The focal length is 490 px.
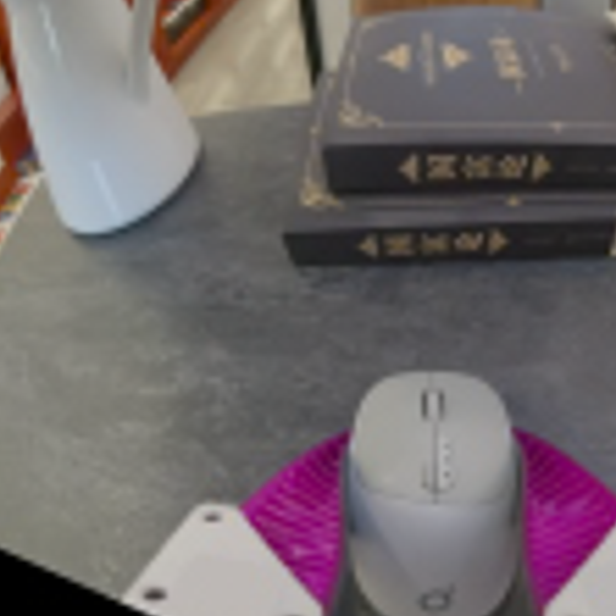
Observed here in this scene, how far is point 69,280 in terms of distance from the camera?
0.307 metres

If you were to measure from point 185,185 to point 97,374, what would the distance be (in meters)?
0.151

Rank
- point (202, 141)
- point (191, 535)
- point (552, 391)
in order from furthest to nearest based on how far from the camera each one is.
point (202, 141), point (552, 391), point (191, 535)

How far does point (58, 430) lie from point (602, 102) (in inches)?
13.83

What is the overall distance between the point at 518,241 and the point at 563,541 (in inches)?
6.89

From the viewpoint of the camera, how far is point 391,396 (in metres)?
0.140

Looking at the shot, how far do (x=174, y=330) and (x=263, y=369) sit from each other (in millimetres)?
60

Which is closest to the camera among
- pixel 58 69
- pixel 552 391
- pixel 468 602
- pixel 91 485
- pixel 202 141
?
pixel 468 602

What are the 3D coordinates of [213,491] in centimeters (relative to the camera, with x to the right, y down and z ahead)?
(-4.6, 8.2, 20.6)

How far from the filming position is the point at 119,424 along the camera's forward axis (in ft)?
0.772

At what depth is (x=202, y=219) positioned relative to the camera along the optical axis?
312 mm

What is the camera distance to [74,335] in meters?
0.277

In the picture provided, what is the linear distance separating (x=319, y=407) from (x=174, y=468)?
0.076 m

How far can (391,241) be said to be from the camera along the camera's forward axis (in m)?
0.242

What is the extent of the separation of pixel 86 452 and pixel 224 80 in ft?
7.631

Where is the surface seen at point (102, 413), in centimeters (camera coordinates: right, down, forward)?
(-11.4, 5.8, 24.1)

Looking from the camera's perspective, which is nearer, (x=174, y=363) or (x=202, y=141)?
(x=174, y=363)

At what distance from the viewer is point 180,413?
0.232 meters

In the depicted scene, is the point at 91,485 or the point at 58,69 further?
the point at 58,69

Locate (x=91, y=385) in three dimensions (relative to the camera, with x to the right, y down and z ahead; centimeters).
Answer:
(-12.5, 4.6, 25.2)

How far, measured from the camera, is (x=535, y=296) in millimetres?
226

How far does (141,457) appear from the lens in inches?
8.74

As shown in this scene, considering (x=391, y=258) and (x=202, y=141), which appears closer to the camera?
(x=391, y=258)
